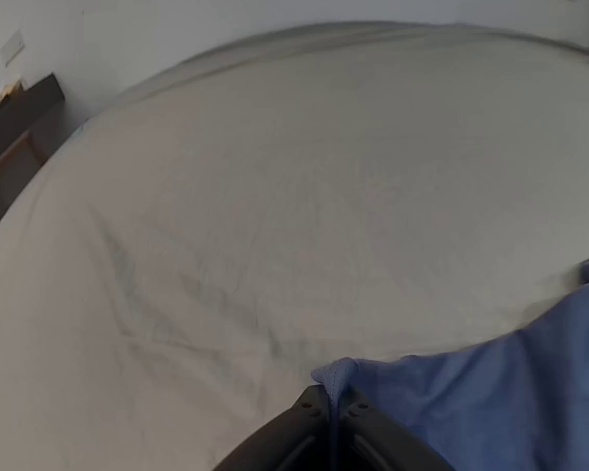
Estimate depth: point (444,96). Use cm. 30.3cm
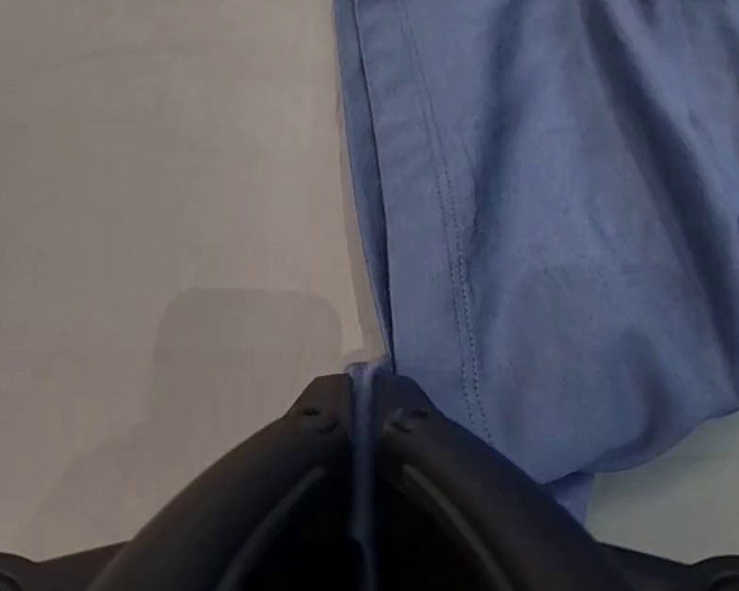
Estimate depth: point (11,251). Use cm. 15.3cm
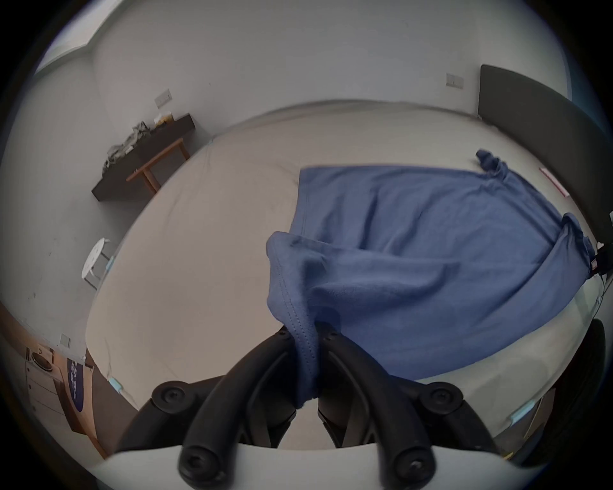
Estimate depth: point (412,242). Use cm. 20.1cm
